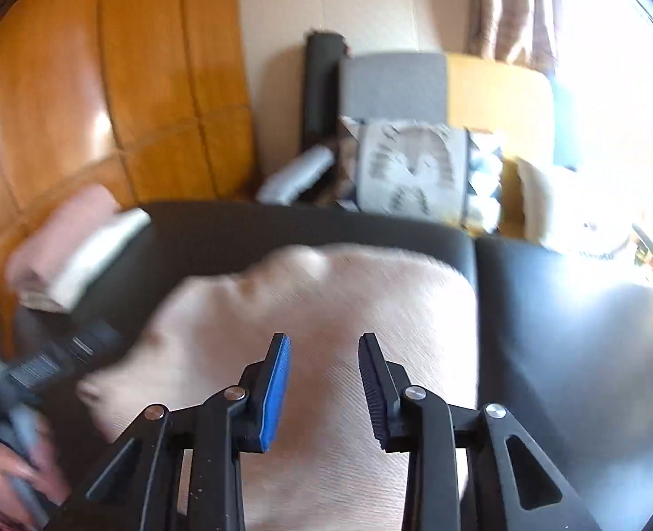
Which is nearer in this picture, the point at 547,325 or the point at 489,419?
the point at 489,419

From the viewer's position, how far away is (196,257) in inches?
16.13

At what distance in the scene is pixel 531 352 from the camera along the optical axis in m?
0.221

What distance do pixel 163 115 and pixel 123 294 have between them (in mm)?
738

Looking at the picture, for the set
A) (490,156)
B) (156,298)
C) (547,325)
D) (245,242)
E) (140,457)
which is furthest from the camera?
(490,156)

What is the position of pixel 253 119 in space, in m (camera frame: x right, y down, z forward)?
(-0.376, -0.762, 1.252)

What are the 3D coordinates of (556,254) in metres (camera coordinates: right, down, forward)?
(0.384, -0.021, 0.338)

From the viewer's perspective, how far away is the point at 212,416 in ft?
0.206

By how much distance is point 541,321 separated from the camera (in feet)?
0.815

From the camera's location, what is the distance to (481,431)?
0.194 feet

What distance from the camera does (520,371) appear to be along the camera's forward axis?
208 millimetres

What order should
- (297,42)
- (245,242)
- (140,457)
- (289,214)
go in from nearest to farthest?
1. (140,457)
2. (245,242)
3. (289,214)
4. (297,42)

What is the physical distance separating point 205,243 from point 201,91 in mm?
841

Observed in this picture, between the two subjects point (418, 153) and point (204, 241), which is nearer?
point (204, 241)

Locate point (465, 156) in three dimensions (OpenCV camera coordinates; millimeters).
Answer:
(397, -314, 670)

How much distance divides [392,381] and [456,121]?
898mm

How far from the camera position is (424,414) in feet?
0.212

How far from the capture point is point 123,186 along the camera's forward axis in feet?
2.212

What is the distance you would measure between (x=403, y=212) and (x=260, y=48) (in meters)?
1.064

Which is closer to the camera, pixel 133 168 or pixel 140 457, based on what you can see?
pixel 140 457

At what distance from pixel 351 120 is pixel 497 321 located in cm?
78.4

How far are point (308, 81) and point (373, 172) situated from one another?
50.8 cm

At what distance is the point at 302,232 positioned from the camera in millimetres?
431
